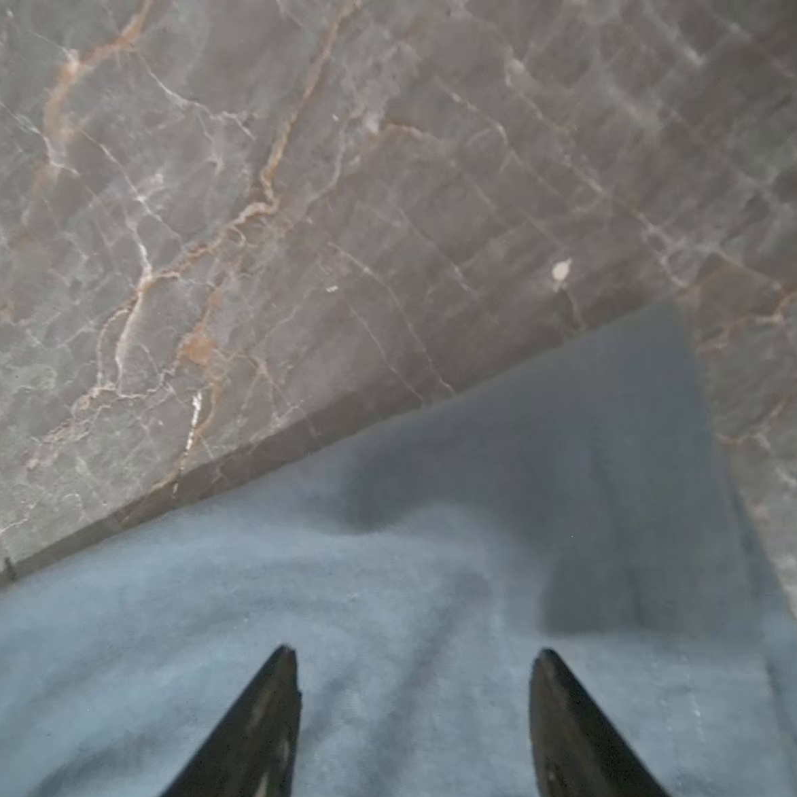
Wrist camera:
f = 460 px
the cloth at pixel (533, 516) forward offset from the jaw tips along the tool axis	2.8 cm.
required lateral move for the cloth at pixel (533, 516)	Right.
